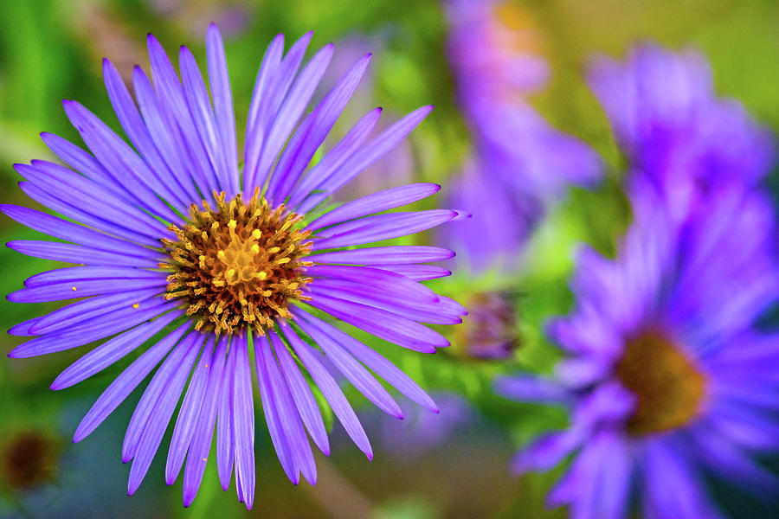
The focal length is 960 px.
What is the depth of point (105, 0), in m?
0.11
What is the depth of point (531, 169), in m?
0.11
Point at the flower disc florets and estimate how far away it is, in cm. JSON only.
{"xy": [238, 264], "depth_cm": 7.6}
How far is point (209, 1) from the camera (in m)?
0.11
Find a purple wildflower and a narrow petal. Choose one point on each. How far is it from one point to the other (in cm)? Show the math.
Purple wildflower: at (680, 124), depth: about 10.2 cm
Narrow petal: at (243, 422), depth: about 6.8 cm
Difference across the image: about 4.9 cm
Depth difference = 10.2 - 6.8 = 3.4 cm
Straight-line distance = sqrt(difference across the image^2 + depth difference^2) = sqrt(4.9^2 + 3.4^2) = 6.0 cm
